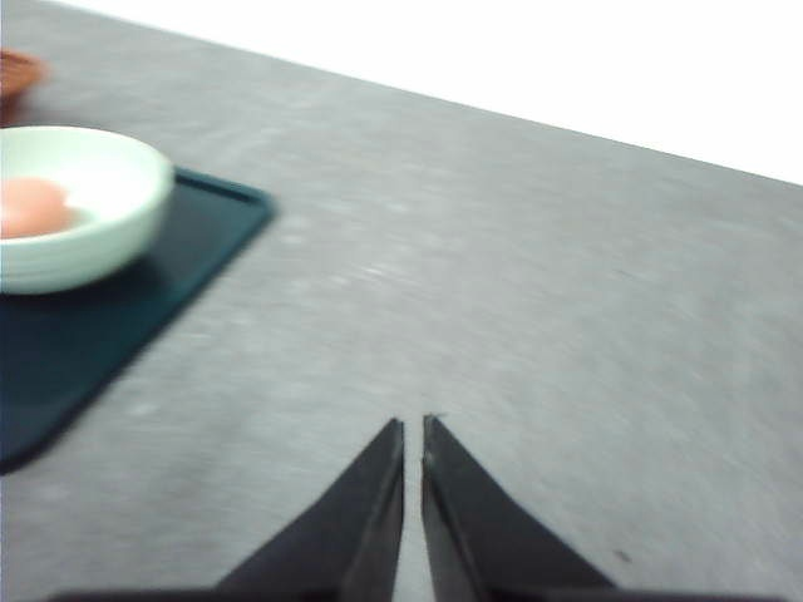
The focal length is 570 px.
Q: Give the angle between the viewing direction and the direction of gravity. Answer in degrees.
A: 52 degrees
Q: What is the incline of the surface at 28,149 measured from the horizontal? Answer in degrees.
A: 59 degrees
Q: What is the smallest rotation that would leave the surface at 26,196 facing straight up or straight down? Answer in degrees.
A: 6 degrees
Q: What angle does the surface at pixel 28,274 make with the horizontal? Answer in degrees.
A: 74 degrees
